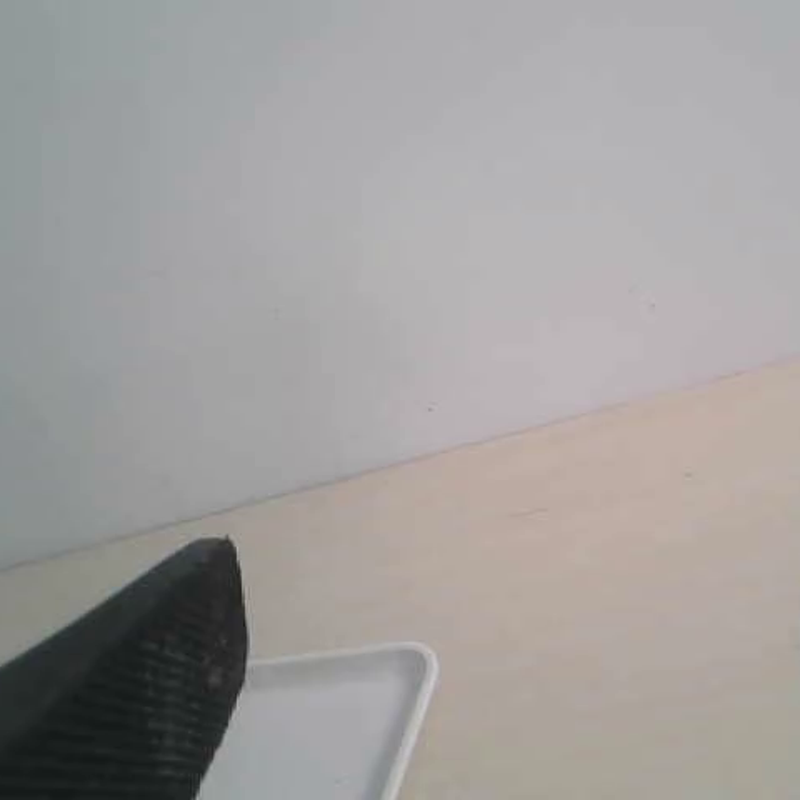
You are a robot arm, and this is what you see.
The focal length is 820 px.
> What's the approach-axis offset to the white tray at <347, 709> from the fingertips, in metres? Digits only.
0.262
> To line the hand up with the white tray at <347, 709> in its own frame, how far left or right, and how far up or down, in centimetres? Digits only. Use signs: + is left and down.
[9.3, 26.2]
